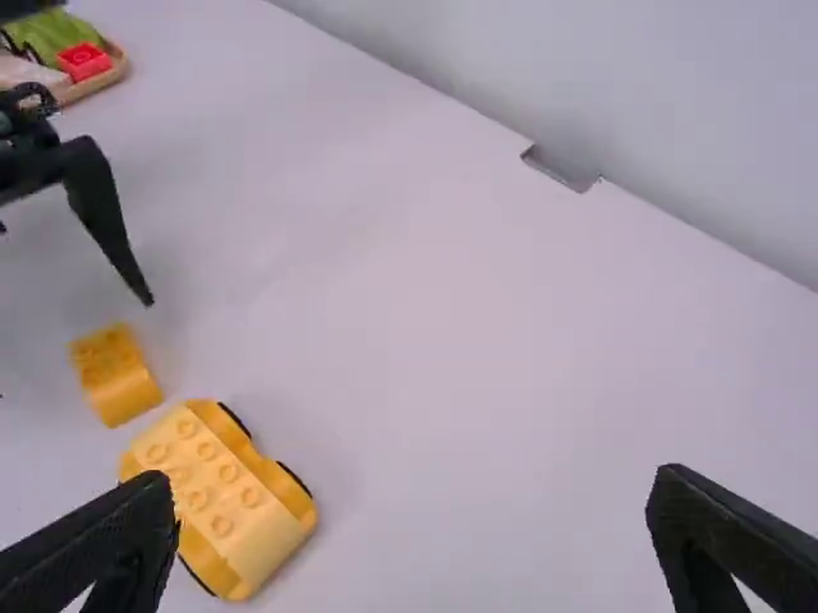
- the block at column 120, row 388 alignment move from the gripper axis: left: 6.2 inches and down: 3.2 inches
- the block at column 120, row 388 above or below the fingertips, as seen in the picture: above
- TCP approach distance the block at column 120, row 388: 6.0 inches
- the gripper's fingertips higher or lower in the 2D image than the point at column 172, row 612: higher
